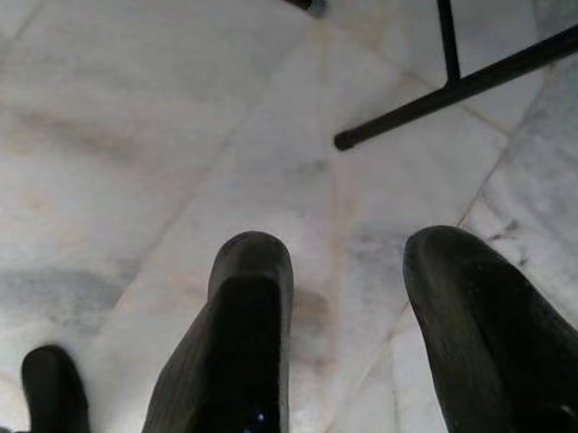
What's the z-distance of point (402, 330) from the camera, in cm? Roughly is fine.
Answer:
64
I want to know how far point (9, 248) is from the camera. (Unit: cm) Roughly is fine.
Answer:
63
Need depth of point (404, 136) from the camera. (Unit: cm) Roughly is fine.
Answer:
66
